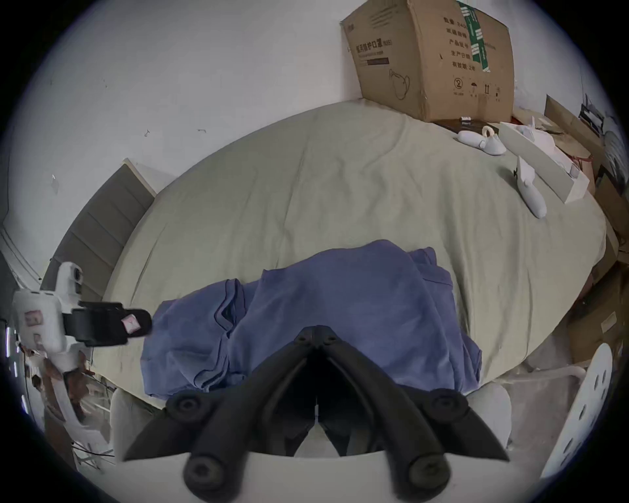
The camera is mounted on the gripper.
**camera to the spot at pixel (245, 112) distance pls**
About 78.3 centimeters.

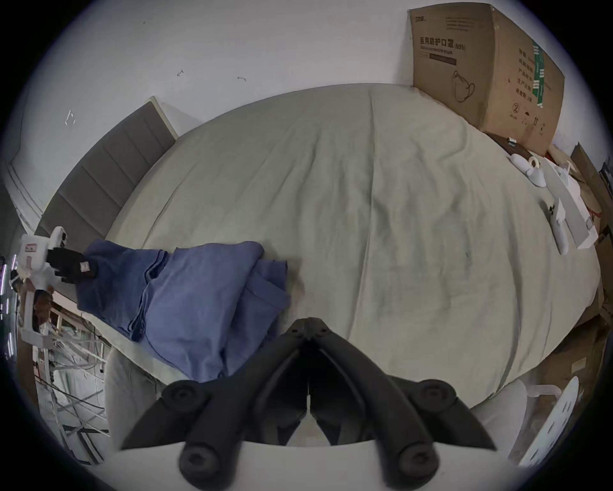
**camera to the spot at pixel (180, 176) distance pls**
About 43.7 centimeters.

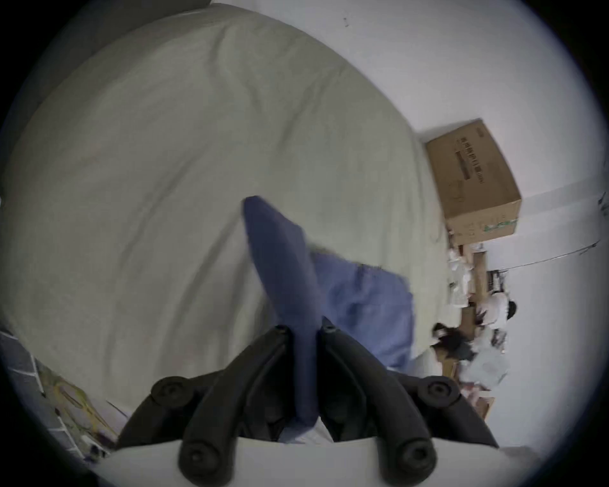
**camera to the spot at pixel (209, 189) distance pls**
About 18.2 centimeters.

